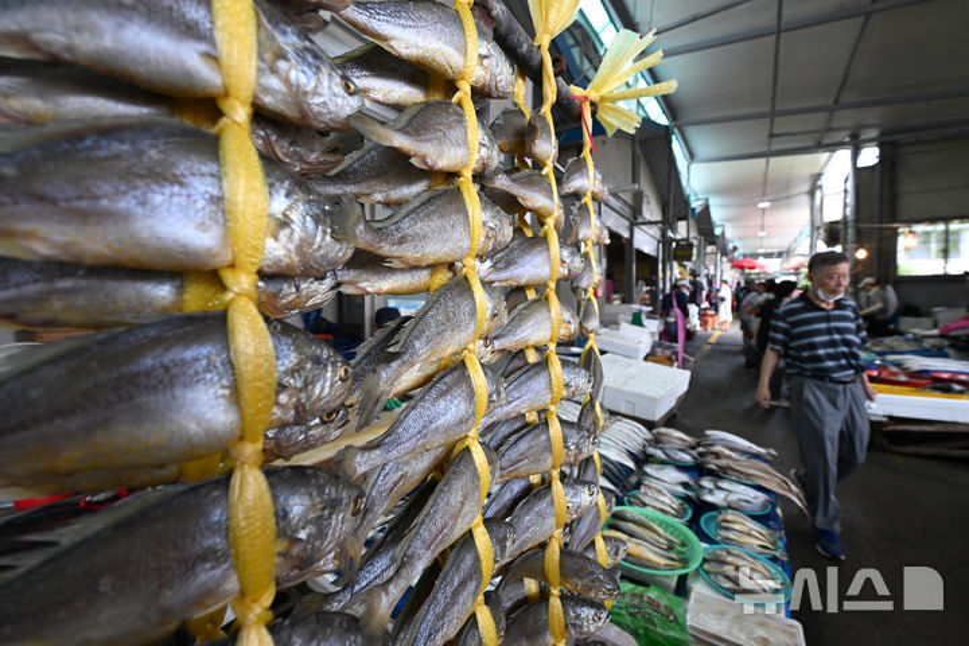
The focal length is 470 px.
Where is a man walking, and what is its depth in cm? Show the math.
Pixel: (824, 386)
Edges: (816, 255), (832, 556)
Apparent size = √((832 - 816)² + (556 - 255)²) = 301 px
Actual size ≈ 158.9 cm
Depth = focal length · actual size / apparent size = 470 · 158.9 / 301 = 248.1 cm
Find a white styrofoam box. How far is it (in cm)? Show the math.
Pixel: (641, 386)
Edges: (606, 380), (683, 393)
Apparent size = √((683 - 606)² + (393 - 380)²) = 78 px
Actual size ≈ 51.2 cm
Depth = focal length · actual size / apparent size = 470 · 51.2 / 78 = 308.5 cm
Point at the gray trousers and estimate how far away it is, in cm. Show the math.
Pixel: (828, 440)
Edges: (827, 382), (828, 528)
Apparent size = √((828 - 827)² + (528 - 382)²) = 146 px
Actual size ≈ 76.9 cm
Depth = focal length · actual size / apparent size = 470 · 76.9 / 146 = 247.6 cm
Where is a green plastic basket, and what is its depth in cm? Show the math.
Pixel: (674, 532)
Edges: (622, 506), (699, 565)
Apparent size = √((699 - 622)² + (565 - 506)²) = 97 px
Actual size ≈ 41.2 cm
Depth = focal length · actual size / apparent size = 470 · 41.2 / 97 = 199.6 cm
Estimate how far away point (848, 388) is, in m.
2.487
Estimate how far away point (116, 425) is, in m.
0.712
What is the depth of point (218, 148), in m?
0.740
